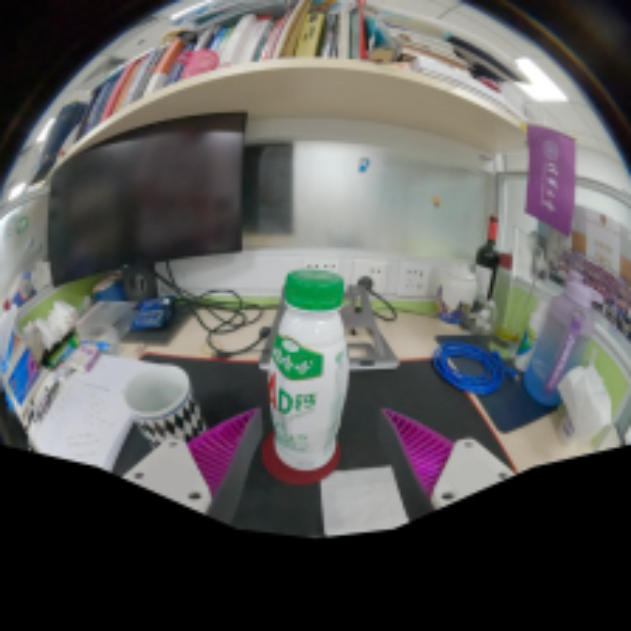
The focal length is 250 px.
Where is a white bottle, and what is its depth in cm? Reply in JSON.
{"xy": [311, 356], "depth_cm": 15.1}
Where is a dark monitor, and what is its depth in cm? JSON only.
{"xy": [161, 192], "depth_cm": 38.7}
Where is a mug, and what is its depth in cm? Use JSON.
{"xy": [161, 401], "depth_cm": 22.9}
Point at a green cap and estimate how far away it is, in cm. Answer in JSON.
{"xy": [308, 291], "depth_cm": 14.3}
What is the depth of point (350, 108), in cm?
36.4
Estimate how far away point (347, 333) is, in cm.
51.5
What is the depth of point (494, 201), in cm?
49.5
